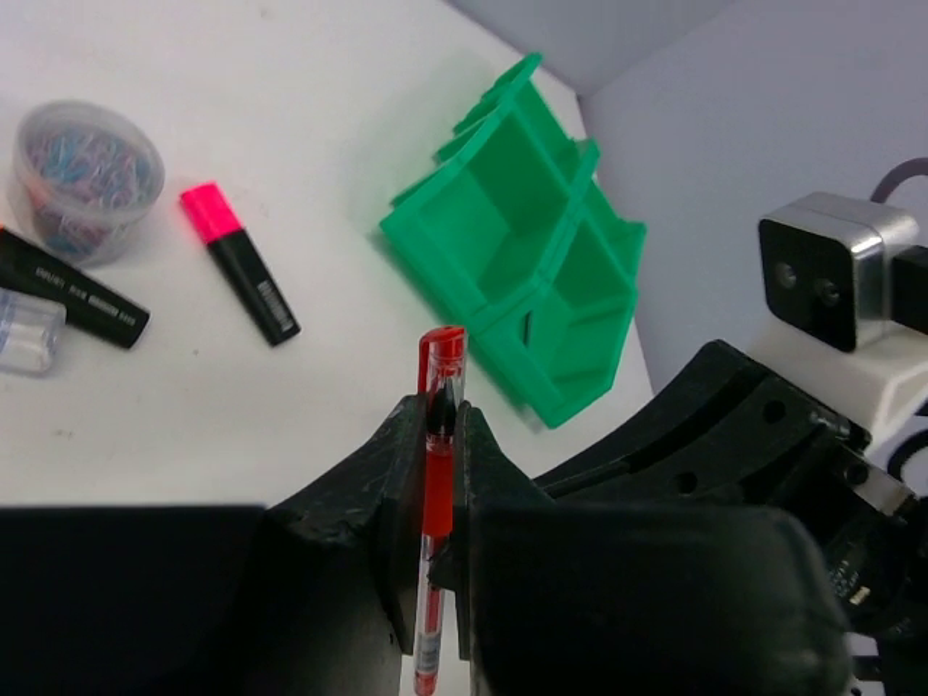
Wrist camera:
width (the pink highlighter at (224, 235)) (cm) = 2.3
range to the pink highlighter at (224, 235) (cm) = 33.5
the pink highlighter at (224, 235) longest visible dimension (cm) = 10.3
